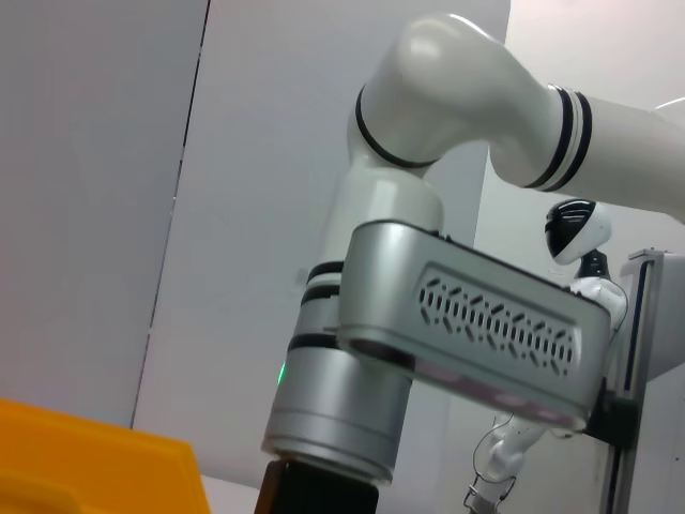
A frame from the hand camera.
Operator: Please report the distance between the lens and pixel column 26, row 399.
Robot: roughly 65 cm
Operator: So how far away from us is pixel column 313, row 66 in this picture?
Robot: roughly 86 cm
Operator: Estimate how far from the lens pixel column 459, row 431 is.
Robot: roughly 243 cm
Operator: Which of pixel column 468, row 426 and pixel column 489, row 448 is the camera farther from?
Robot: pixel column 468, row 426
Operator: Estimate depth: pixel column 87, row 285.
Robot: roughly 72 cm
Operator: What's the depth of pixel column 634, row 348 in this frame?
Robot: roughly 188 cm
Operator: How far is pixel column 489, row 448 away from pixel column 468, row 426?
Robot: roughly 49 cm
